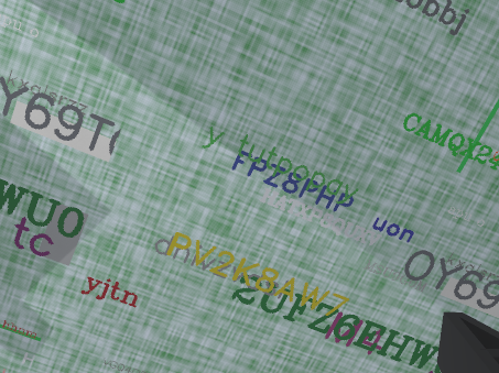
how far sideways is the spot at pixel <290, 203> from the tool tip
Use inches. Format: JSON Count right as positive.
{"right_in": 1.6}
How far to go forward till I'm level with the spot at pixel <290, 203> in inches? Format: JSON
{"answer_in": 10.2}
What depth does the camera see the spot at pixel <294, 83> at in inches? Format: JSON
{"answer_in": 14.2}
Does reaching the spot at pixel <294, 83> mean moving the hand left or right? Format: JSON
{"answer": "right"}
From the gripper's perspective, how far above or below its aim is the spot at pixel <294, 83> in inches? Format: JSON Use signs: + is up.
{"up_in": 0.4}
